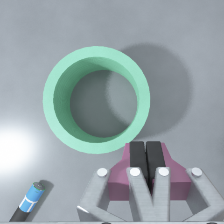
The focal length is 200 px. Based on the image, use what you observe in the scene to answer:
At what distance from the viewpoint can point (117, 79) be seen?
220 millimetres

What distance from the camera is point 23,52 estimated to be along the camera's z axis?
0.231 meters

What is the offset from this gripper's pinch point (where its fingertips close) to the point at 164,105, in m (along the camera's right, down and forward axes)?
(0.039, -0.031, 0.101)

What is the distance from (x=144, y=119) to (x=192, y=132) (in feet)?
0.247

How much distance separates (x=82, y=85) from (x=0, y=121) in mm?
102

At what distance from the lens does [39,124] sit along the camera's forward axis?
8.92 inches

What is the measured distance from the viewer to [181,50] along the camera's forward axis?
0.214 m

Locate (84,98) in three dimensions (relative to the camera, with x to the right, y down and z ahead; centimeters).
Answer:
(-3.1, -1.5, 22.3)

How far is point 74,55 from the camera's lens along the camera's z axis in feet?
0.576

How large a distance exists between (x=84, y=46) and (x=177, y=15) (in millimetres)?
111

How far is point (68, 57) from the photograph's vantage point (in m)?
0.176

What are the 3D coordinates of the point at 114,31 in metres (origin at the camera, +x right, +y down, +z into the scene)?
(0.003, -0.091, 0.222)

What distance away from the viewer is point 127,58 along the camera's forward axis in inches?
6.74

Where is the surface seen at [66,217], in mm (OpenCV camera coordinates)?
(-51, 117, 221)

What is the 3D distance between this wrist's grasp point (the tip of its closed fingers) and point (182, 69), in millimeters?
136

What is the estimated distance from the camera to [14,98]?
23.0 cm

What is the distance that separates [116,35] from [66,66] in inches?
3.11

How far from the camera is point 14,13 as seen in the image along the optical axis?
233 millimetres

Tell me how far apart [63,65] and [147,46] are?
98 millimetres

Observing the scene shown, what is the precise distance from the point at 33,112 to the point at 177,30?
0.187 m
